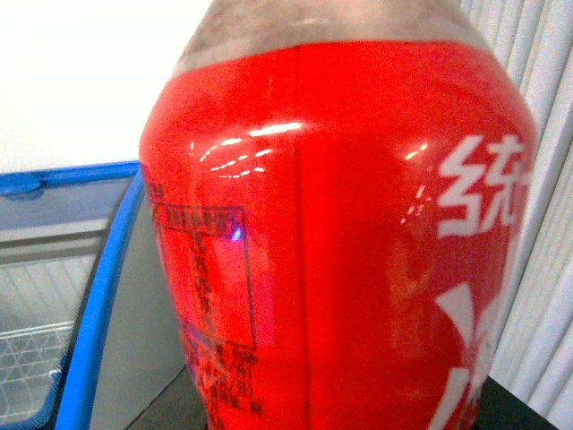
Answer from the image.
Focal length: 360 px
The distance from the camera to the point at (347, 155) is 3 in.
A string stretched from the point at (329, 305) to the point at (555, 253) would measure 16 in.
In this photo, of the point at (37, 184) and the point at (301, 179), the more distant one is the point at (37, 184).
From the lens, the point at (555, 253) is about 14 in away.
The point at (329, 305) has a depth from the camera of 3 in.
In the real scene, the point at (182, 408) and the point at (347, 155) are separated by 2 in, point to point.
